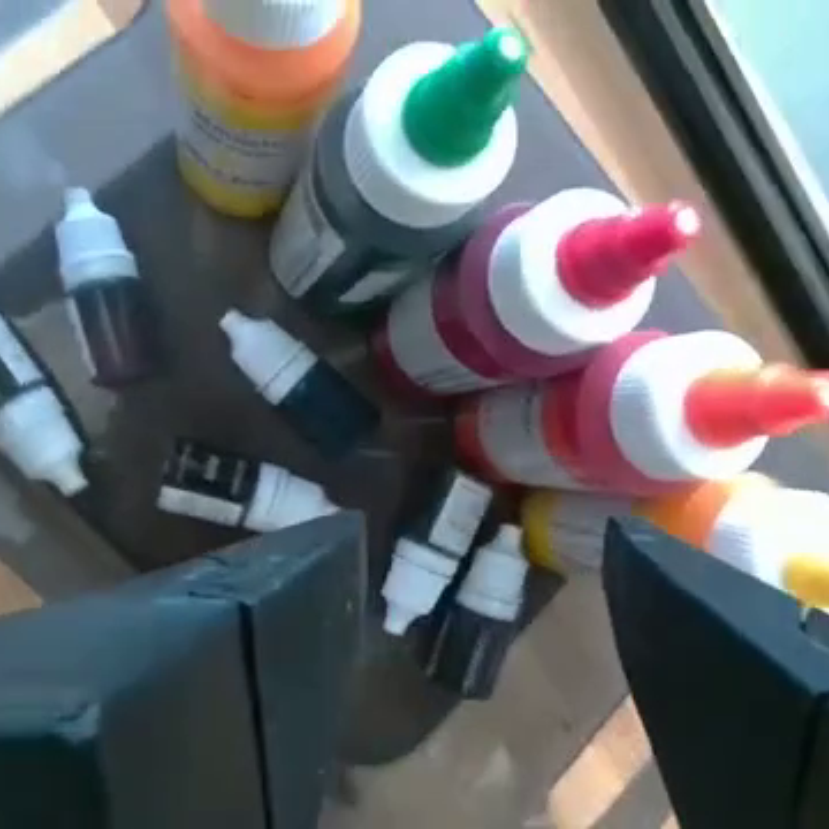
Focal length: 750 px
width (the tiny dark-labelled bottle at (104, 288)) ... 18 millimetres
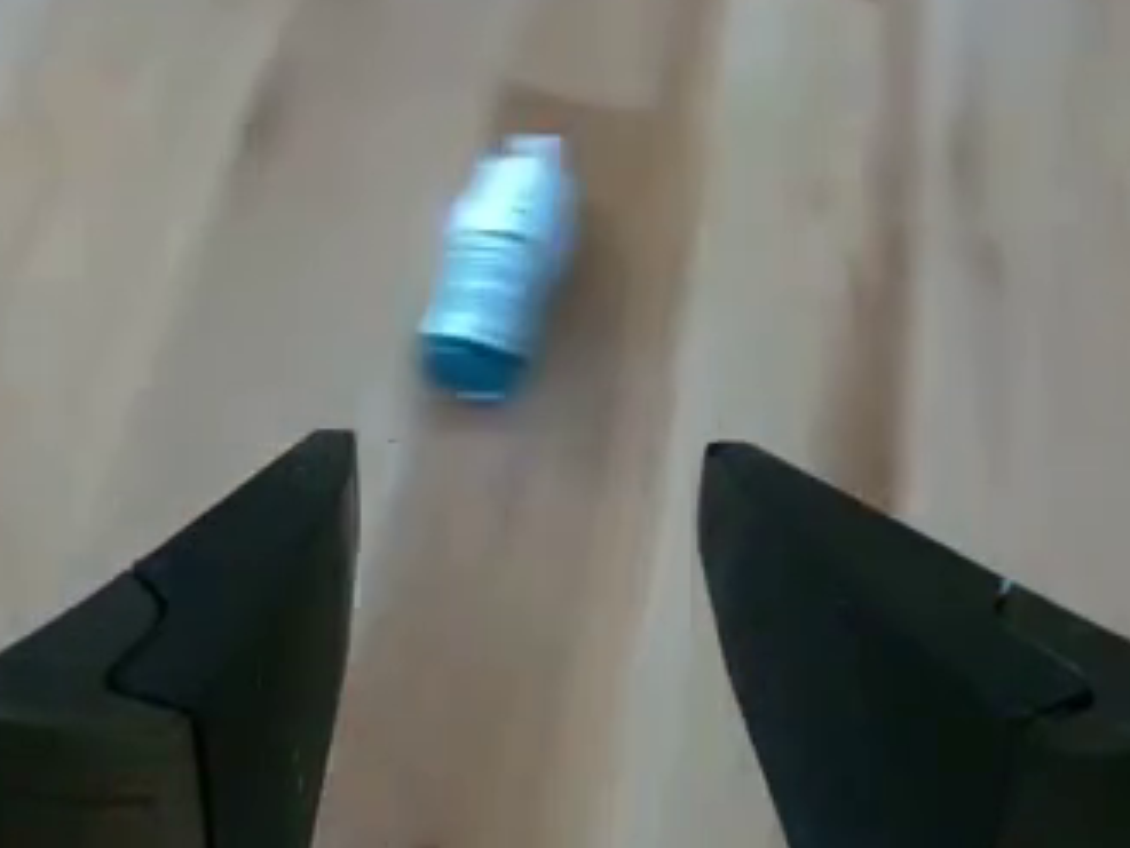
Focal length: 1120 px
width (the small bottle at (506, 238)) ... 21 millimetres
